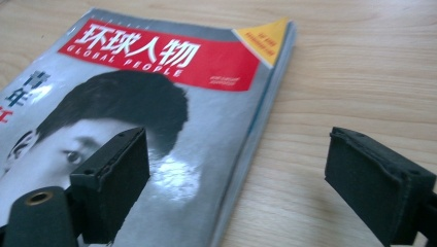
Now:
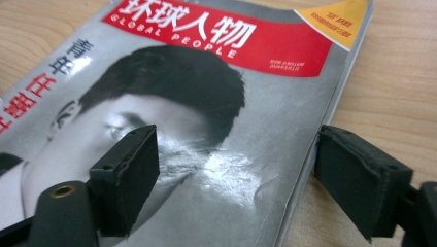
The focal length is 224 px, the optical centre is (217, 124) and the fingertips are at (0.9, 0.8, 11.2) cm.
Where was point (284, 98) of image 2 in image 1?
[221, 110]
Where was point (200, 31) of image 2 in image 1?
[150, 54]
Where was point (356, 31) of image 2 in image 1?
[277, 51]
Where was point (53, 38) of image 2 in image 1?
[10, 72]
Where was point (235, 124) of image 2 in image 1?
[179, 137]
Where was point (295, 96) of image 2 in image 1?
[230, 108]
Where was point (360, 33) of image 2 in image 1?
[279, 53]
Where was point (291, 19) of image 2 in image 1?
[229, 37]
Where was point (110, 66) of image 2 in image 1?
[67, 94]
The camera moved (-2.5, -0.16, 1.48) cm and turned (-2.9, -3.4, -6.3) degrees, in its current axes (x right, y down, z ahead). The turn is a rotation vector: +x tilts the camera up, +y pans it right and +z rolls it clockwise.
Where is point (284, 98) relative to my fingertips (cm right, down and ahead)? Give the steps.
Same point in image 1: (221, 110)
Lens distortion: small
Corrected for the turn = (221, 110) rotated by (2.9, 3.4, 6.3) degrees = (237, 100)
Shift in x = 237 - 284 = -47 px
Pixels from centre = 237 - 217 = 20 px
Depth = (focal length · move right - pixels from centre · move ahead) / shift = (224 · (-2.5) - 20 · 1.48) / (-47) = (-560 - 29.6) / (-47) = -589.6 / (-47) = 12.5 cm
Right of the camera = (x - centre x) · depth / focal length = (284 - 217) · 12.5 / 224 = 3.7 cm
Down from the camera = (y - centre y) · depth / focal length = (98 - 124) · 12.5 / 224 = -1.5 cm
From the fingertips = (right, down, depth) - fingertips = (3.7, -1.5, 12.5) - (0.9, 0.8, 11.2) = (2.8, -2.3, 1.3) cm
Would the fingertips close on that exact spot? no
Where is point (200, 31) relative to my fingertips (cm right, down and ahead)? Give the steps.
Same point in image 1: (150, 54)
Lens distortion: small
Corrected for the turn = (150, 54) rotated by (2.9, 3.4, 6.3) degrees = (172, 36)
Shift in x = 172 - 200 = -28 px
Pixels from centre = 172 - 217 = -45 px
Depth = (focal length · move right - pixels from centre · move ahead) / shift = (224 · (-2.5) - (-45) · 1.48) / (-28) = (-560 - (-66.6)) / (-28) = -493.4 / (-28) = 17.6 cm
Right of the camera = (x - centre x) · depth / focal length = (200 - 217) · 17.6 / 224 = -1.3 cm
Down from the camera = (y - centre y) · depth / focal length = (31 - 124) · 17.6 / 224 = -7.3 cm
From the fingertips = (right, down, depth) - fingertips = (-1.3, -7.3, 17.6) - (0.9, 0.8, 11.2) = (-2.2, -8.1, 6.4) cm
Would the fingertips close on that exact spot? no
